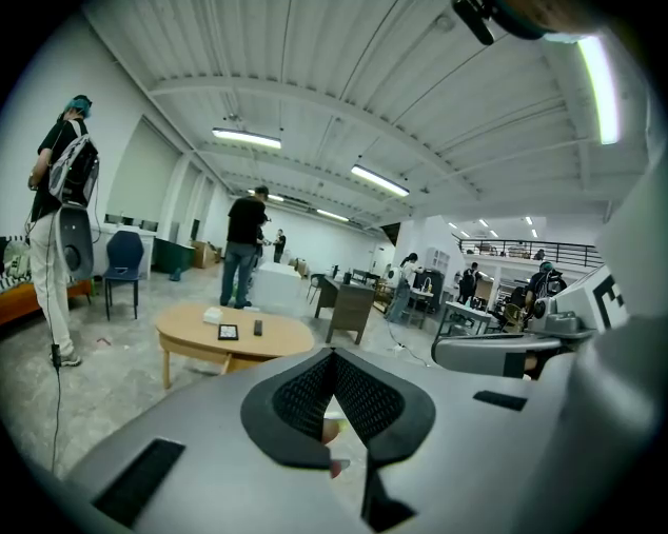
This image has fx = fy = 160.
Query: How far does the table at (275, 327) lie from the point of view of this shot (m)?
Result: 1.03 m
Query: I want to know how far point (298, 299) is from the camera. Measure in m.
Result: 3.42 m
Query: Quick check: how far is point (333, 261) from the table at (275, 327) (m)?
Result: 5.14 m
Query: Is point (370, 203) further away from the camera than point (275, 172)?
Result: Yep
Query: Range to point (234, 191) (m)?
Result: 5.38 m
Query: Which sits in front relative to the camera, point (333, 261) or point (385, 129)?
Result: Point (385, 129)
Query: distance camera point (330, 206)
Measure in m.
Result: 5.40 m
